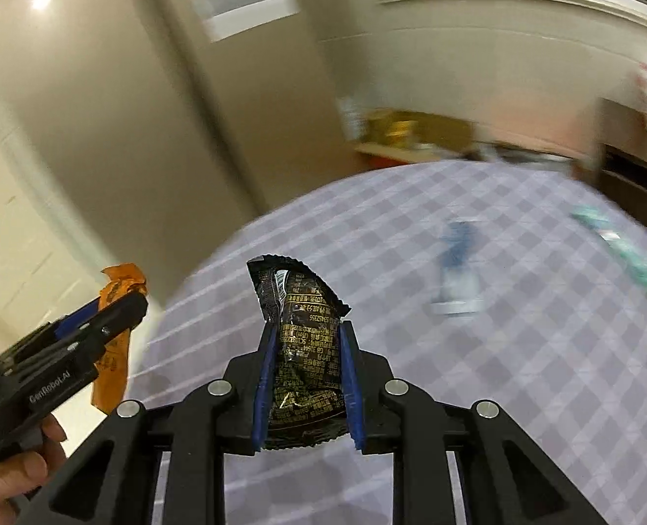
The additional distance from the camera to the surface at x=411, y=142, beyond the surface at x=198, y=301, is eight hundred ninety-six millimetres.
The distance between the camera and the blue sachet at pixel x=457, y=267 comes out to two hundred thirty-seven millimetres.
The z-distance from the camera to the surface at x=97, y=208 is five hundred ninety-nine millimetres.
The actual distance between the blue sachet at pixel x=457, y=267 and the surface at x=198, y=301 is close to two hundred fifty-three millimetres.
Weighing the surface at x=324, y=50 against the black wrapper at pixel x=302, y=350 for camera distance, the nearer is the black wrapper at pixel x=302, y=350.
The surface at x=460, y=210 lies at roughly two hundred seventy-nine millimetres from the camera.
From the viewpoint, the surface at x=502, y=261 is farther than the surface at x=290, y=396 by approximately one hundred twenty-two millimetres.
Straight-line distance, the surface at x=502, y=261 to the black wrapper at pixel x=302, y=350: one hundred ninety-nine millimetres.
